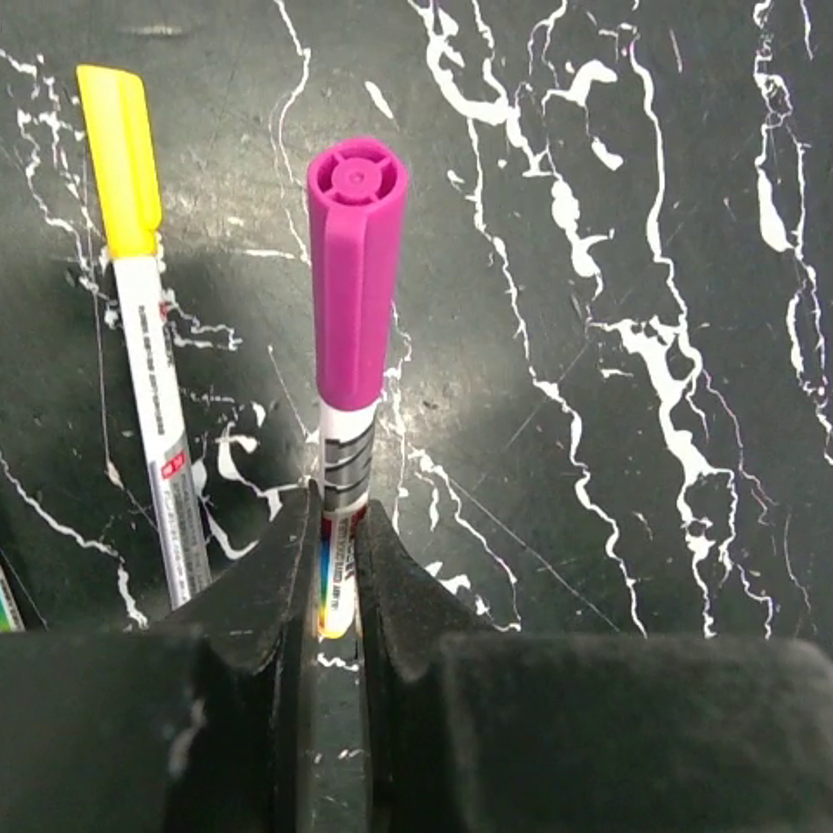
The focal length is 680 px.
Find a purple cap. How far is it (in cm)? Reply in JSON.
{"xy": [356, 181], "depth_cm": 8.3}
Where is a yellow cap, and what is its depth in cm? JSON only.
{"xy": [113, 104], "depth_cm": 14.5}
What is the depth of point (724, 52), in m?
0.197
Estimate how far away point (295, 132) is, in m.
0.167
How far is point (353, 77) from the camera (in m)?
0.169
